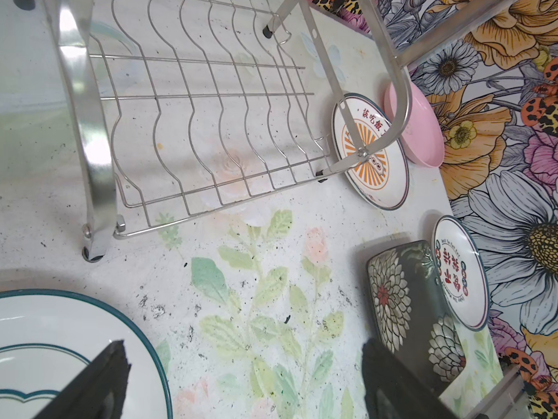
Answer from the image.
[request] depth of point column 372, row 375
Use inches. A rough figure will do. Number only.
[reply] 4
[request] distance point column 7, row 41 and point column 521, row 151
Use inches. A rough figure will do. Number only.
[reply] 34
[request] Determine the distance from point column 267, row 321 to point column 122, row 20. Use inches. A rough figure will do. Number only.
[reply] 14
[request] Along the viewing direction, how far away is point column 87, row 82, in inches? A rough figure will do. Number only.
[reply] 4
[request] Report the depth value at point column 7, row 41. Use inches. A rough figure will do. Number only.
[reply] 8
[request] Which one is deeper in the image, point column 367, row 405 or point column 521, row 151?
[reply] point column 521, row 151
